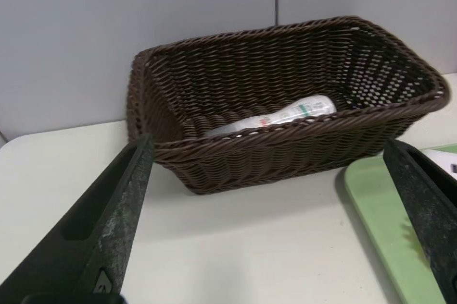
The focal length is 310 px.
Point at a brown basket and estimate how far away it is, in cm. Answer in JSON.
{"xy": [218, 79], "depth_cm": 40.7}
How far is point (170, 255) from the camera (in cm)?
29.0
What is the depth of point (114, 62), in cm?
39.5
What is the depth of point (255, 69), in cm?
40.9
